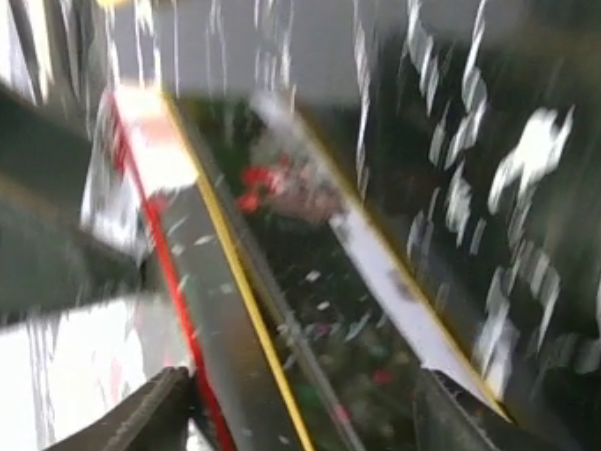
Give an estimate of the distance between the point at (302, 191) and the point at (561, 339).
(a) 40 millimetres
(b) 19 millimetres
(c) 184 millimetres
(d) 86 millimetres

d

The point at (446, 328) or the point at (9, 103): which one is farther away from the camera?
(a) the point at (9, 103)
(b) the point at (446, 328)

a

Depth to the point at (490, 214), please.
(a) 555 millimetres
(b) 164 millimetres
(c) 302 millimetres
(d) 89 millimetres

b

